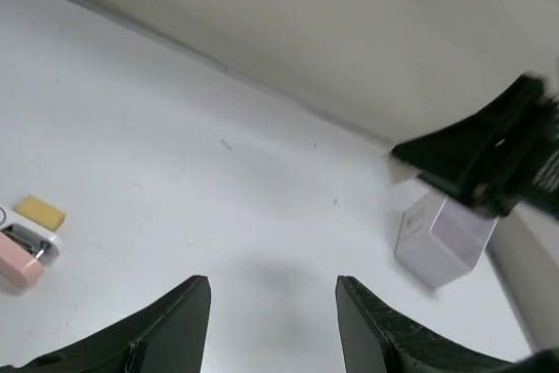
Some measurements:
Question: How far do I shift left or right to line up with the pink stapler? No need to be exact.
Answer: 8 inches to the left

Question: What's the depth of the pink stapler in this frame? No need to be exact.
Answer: About 12 inches

